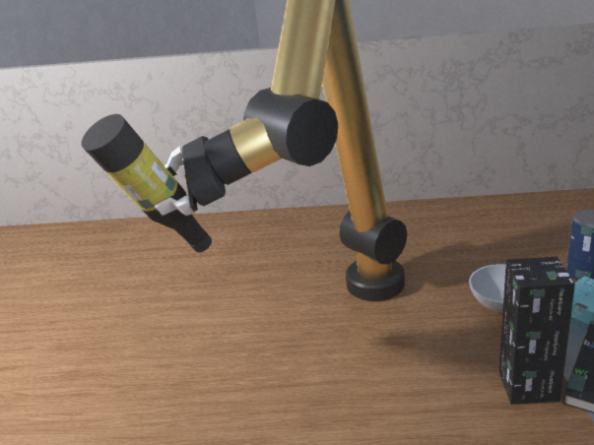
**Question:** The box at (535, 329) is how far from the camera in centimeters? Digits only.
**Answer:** 81.7

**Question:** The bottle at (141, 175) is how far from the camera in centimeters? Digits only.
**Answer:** 77.4

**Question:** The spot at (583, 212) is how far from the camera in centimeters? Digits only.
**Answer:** 111.0

